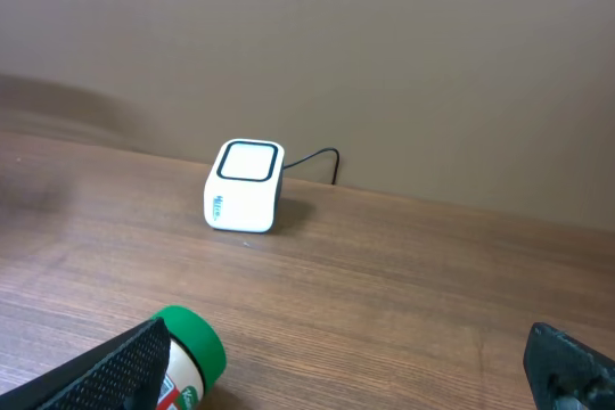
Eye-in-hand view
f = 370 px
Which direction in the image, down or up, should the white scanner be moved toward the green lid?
Down.
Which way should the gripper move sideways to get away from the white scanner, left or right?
Right.
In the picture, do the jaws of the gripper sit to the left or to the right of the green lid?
Right.
